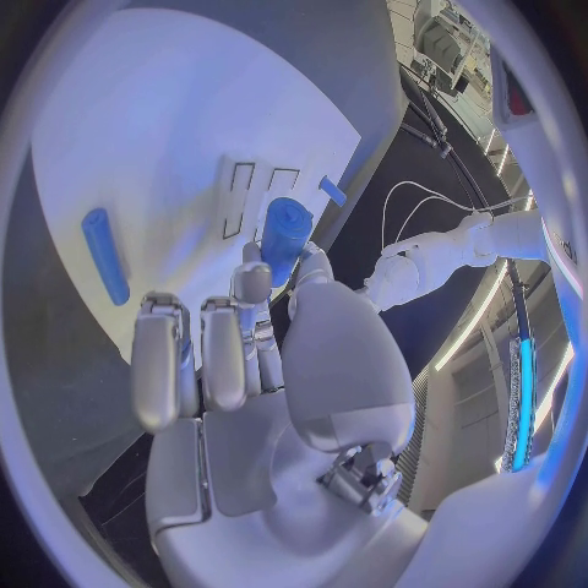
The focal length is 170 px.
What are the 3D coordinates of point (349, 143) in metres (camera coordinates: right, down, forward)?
(0.109, -0.211, 0.234)

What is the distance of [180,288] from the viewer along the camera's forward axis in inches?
5.47

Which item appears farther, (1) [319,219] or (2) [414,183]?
(2) [414,183]

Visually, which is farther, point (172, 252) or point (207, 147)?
point (172, 252)

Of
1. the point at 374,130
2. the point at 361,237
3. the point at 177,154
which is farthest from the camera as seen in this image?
the point at 361,237

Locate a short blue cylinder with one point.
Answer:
[284, 234]

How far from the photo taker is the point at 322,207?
33.1 centimetres

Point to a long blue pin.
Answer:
[104, 254]

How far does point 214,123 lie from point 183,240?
0.073 meters

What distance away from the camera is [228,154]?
99 mm

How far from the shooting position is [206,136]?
0.077 meters

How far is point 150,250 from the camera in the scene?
0.090 m

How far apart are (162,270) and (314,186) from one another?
22.3cm

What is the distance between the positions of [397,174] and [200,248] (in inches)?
29.74

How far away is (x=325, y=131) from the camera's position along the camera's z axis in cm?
16.5

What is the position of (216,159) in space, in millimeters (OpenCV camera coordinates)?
(-49, -74, 94)

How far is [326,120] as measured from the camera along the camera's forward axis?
0.498ft

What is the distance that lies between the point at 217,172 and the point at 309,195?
17.1cm

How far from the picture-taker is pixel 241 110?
0.271ft
